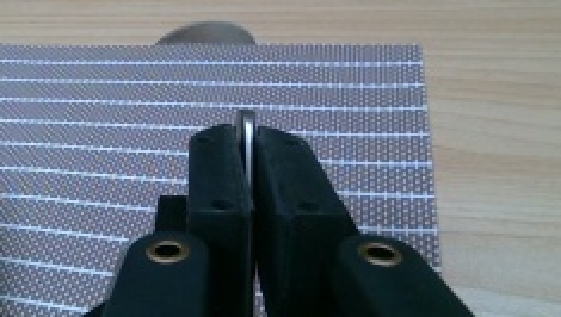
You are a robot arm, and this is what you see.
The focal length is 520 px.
the striped placemat located at (89, 106) observed depth (millimetres)	210
pixel (230, 8) depth (millimetres)	249
camera depth of pixel (63, 127) (millimetres)	203
range the striped placemat located at (89, 106) to pixel (230, 8) (millimetres)	86
closest between pixel (125, 96) and pixel (438, 168)	pixel (438, 168)
estimated depth of pixel (142, 115) (millimetres)	204
